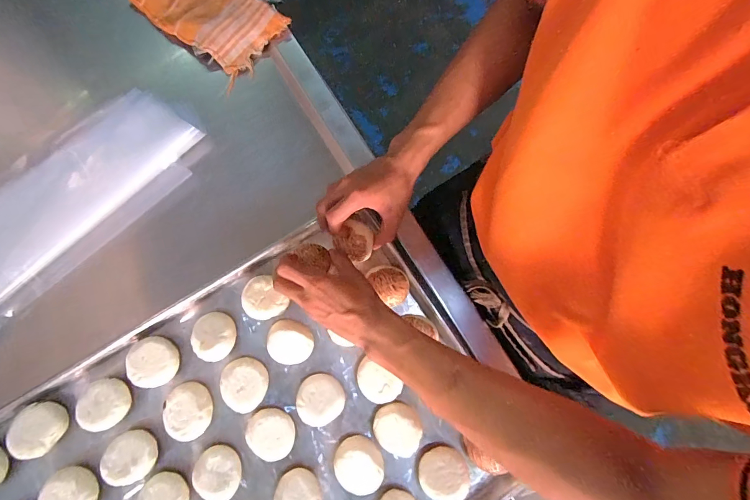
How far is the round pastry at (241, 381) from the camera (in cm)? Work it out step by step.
Edges: (244, 356), (244, 414)
True size ≈ 7.1 cm
Apparent size = 414 - 356 = 58 px
Focal length ≈ 370 px
Depth = focal length · true size / apparent size = 370 · 7.1 / 58 = 45.3 cm
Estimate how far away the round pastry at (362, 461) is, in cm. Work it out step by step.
Edges: (359, 434), (359, 496)
True size ≈ 7.3 cm
Apparent size = 496 - 434 = 62 px
Depth = focal length · true size / apparent size = 370 · 7.3 / 62 = 43.6 cm
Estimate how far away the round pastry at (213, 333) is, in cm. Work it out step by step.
Edges: (213, 311), (213, 362)
True size ≈ 6.5 cm
Apparent size = 362 - 311 = 51 px
Depth = focal length · true size / apparent size = 370 · 6.5 / 51 = 47.2 cm
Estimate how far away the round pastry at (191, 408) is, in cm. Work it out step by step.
Edges: (188, 381), (188, 442)
True size ≈ 7.3 cm
Apparent size = 442 - 381 = 61 px
Depth = focal length · true size / apparent size = 370 · 7.3 / 61 = 44.3 cm
